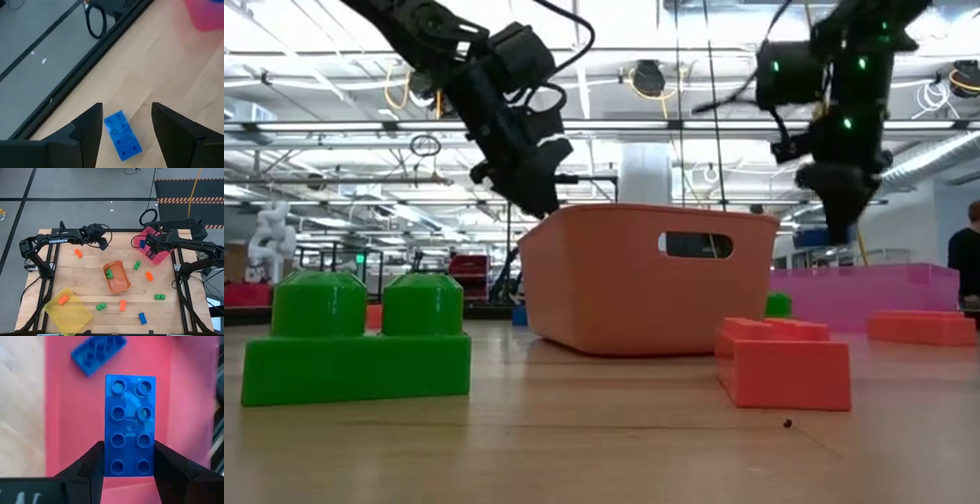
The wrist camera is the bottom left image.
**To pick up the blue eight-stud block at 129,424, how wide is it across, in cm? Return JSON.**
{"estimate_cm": 3.1}

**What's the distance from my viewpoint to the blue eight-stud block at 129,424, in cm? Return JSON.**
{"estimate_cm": 9.1}

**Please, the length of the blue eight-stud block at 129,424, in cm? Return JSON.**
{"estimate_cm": 6.1}

